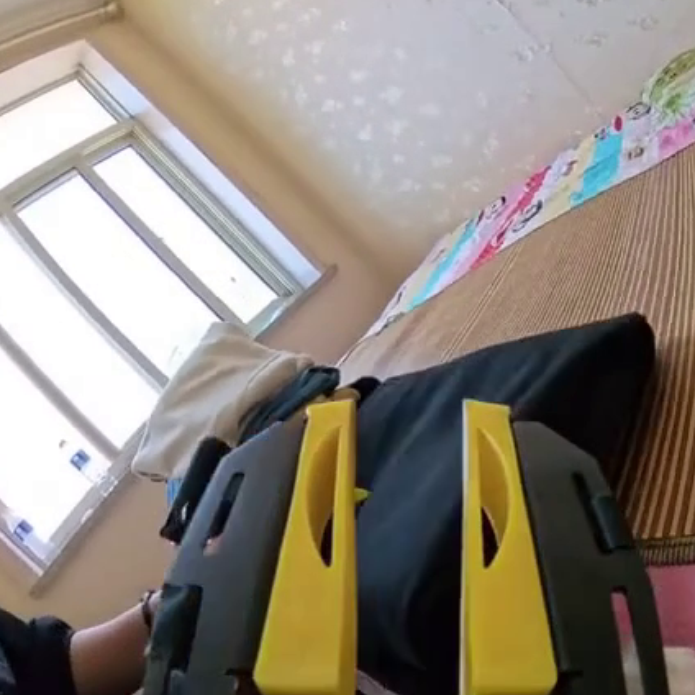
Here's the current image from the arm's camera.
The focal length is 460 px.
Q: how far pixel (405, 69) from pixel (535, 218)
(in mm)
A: 932 mm
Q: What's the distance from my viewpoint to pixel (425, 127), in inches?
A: 65.2 in
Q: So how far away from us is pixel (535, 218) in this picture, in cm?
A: 101.3 cm
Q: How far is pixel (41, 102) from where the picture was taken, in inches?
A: 77.3 in
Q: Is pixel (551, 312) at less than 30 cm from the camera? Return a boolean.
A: false
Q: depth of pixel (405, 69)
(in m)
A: 1.551 m
